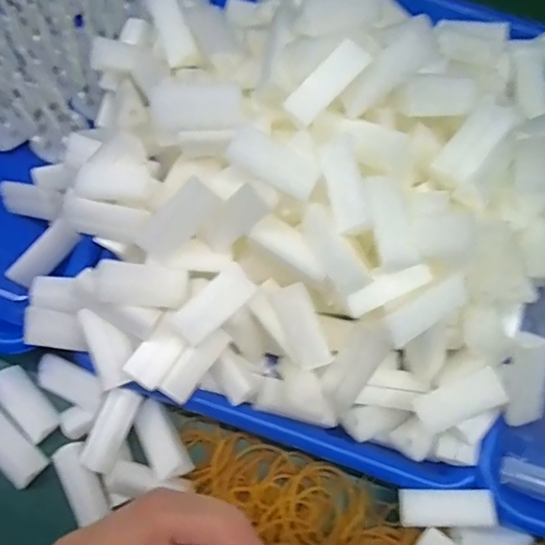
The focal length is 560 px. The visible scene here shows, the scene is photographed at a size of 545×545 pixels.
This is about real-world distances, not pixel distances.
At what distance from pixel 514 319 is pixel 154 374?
197 mm

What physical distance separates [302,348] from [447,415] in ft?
0.273

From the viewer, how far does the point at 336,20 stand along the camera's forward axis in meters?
0.286

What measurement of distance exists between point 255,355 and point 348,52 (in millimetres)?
167

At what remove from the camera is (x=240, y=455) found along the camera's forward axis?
1.035 ft

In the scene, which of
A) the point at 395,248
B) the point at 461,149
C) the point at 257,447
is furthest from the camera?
the point at 257,447

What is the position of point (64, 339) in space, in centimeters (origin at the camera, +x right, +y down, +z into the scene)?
(-11.2, 3.6, 29.8)

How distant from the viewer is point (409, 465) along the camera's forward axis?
312 mm

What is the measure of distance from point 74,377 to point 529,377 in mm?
251

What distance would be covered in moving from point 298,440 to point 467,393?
0.093 meters

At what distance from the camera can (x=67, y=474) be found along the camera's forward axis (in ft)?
0.986

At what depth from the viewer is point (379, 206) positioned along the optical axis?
265 millimetres

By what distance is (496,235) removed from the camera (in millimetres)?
275

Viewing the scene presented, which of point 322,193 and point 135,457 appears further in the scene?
point 135,457

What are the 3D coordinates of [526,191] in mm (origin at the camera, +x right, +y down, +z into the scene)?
(129, -41, 295)

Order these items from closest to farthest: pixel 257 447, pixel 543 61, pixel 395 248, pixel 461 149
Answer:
pixel 395 248 → pixel 461 149 → pixel 257 447 → pixel 543 61

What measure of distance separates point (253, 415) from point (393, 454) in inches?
3.23

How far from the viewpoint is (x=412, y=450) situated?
0.991 feet

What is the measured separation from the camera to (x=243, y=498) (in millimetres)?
304

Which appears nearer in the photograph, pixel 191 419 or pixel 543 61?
pixel 191 419

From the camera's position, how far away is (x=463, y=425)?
295mm

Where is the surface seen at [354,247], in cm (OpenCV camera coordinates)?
(3.9, -1.2, 27.1)

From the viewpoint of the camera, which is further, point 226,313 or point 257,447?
point 257,447
